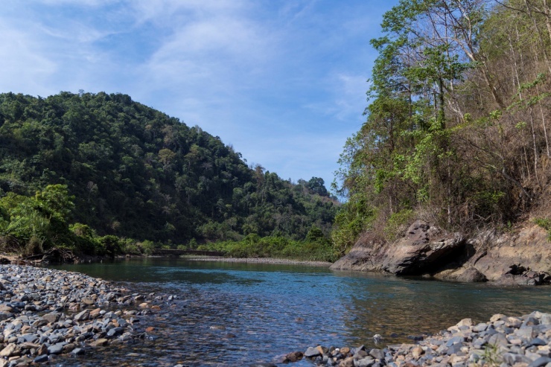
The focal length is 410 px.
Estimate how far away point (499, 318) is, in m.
7.266
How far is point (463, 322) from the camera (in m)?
7.613
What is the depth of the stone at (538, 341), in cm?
512.1
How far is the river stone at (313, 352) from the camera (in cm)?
690.2
